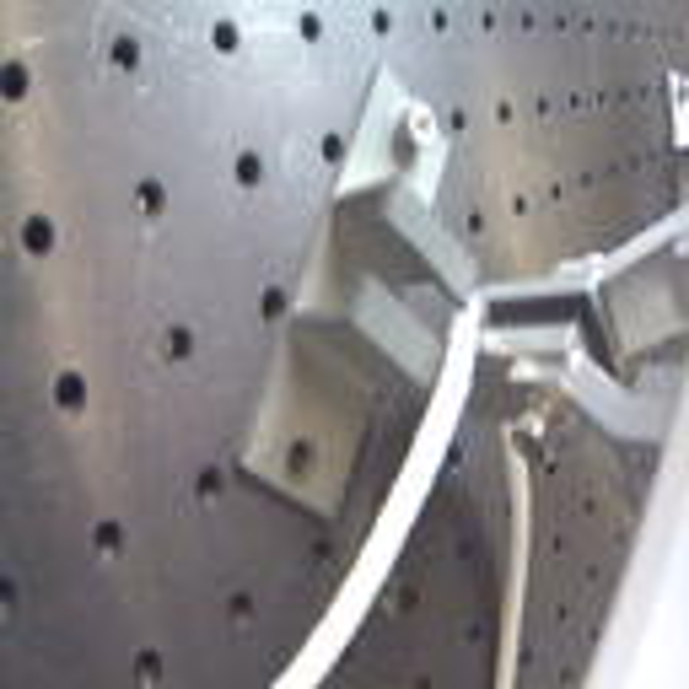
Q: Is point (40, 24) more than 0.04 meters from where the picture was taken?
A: Yes.
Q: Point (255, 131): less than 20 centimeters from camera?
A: Yes.
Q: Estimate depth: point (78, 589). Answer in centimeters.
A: 10.3 centimeters, roughly.
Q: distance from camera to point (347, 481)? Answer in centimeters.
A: About 14.4 centimeters.
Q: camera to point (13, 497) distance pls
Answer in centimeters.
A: 9.6 centimeters or so.
